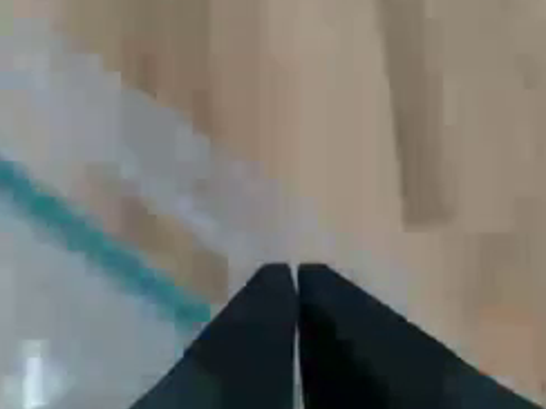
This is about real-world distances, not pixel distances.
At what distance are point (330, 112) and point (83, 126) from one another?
101 millimetres

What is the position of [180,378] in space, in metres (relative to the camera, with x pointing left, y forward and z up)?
(0.009, 0.069, -0.017)

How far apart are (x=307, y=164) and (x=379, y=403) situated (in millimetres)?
227

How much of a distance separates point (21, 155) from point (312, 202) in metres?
0.11

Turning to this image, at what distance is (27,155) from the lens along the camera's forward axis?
10.42 inches

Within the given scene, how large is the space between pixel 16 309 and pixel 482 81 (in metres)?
0.22

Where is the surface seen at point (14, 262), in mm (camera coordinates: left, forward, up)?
(91, 251, -20)

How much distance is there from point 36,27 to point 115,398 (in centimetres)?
14.8

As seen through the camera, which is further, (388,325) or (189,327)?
(189,327)

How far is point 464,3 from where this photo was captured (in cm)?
34.3

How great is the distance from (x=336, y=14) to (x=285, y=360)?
0.883 feet

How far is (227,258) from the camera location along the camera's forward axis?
271 mm

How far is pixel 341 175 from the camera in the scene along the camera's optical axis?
0.29 meters

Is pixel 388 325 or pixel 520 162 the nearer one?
pixel 388 325

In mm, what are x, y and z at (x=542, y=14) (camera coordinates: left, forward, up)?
(-130, 353, 92)

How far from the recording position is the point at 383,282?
28.5 centimetres

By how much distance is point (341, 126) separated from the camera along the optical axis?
11.94 inches

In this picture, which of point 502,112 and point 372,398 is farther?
point 502,112

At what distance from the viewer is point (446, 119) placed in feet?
1.04

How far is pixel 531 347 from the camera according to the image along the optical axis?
292mm

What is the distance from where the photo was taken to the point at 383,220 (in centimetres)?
29.4
